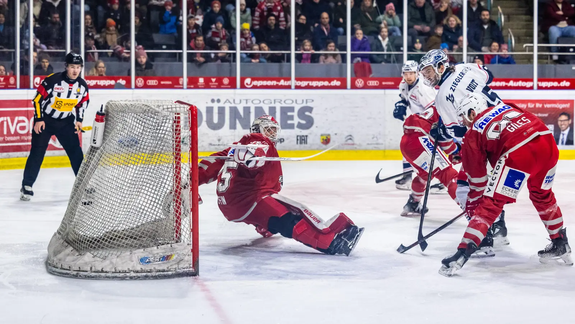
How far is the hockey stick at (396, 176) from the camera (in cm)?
1351.6
